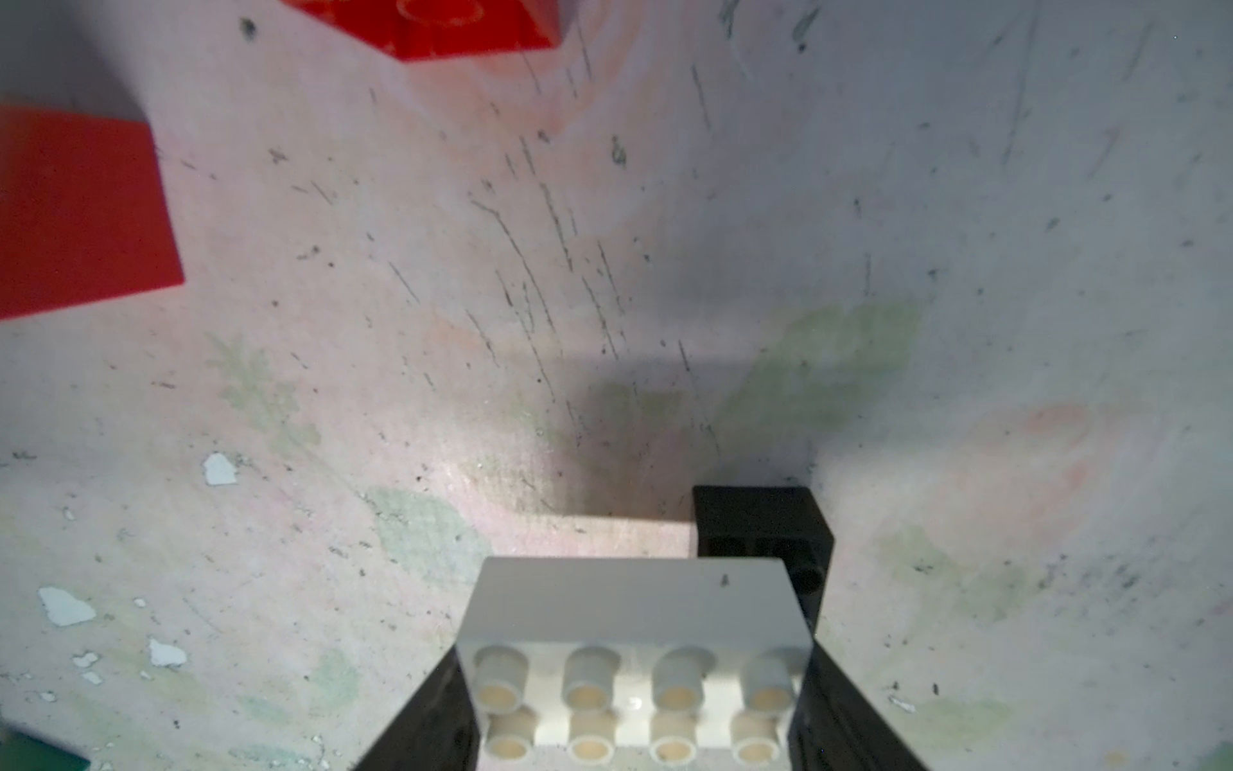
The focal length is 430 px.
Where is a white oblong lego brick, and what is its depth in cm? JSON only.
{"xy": [498, 683], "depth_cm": 7.3}
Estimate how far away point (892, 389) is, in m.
0.106
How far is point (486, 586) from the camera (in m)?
0.085
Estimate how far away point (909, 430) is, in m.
0.110
